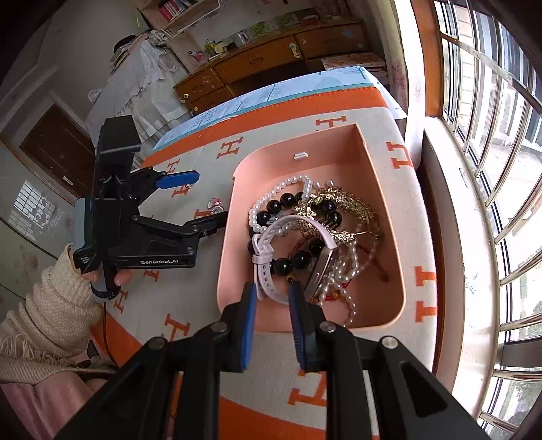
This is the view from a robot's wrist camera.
What's the camera's distance to pixel (247, 62)? (Unit: cm)
Somewhere near 83.1 cm.
What's the camera's distance to pixel (301, 390)? (Unit: cm)
Somewhere near 12.8 cm.
What's the camera's distance to pixel (167, 125)? (Unit: cm)
Somewhere near 120.6 cm.
What's the camera's distance to pixel (322, 253)? (Unit: cm)
Somewhere near 12.6 cm.
What's the camera's distance to pixel (350, 138)? (Unit: cm)
Somewhere near 18.3 cm.
What's the camera's distance to pixel (192, 319)? (Unit: cm)
Somewhere near 20.2 cm.
